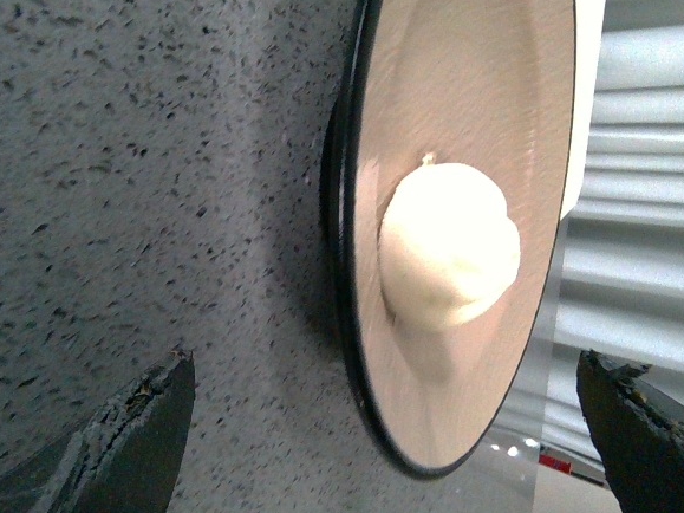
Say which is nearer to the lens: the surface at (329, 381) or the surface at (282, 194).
surface at (282, 194)
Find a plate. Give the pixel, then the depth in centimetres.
(468, 88), 19.9 cm
